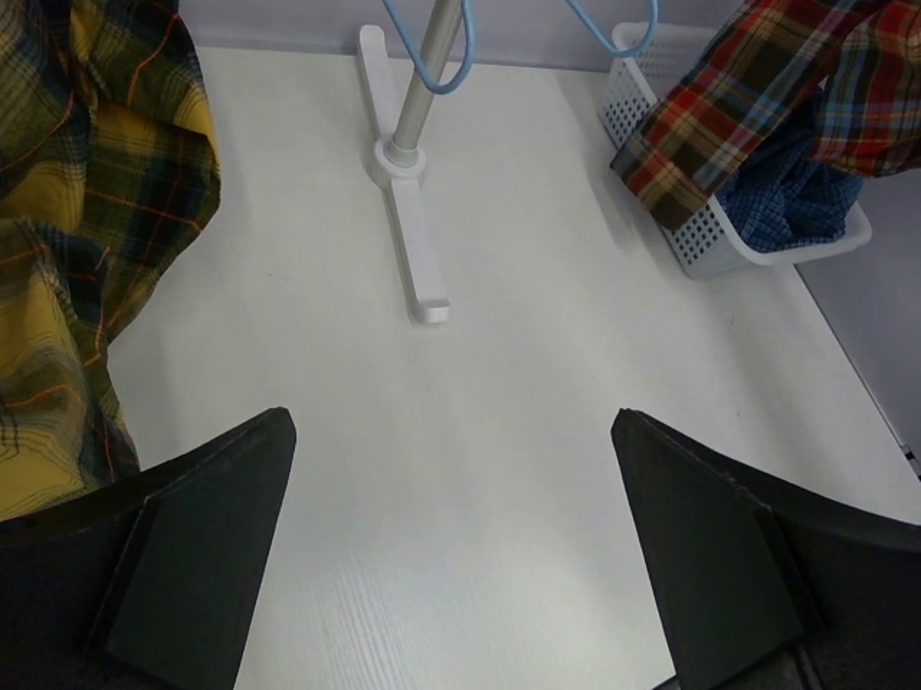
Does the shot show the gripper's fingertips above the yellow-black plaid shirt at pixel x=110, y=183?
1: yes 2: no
2: no
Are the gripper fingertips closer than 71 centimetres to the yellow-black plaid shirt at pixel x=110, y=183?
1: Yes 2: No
1: Yes
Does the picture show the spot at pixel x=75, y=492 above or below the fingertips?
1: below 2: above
1: below
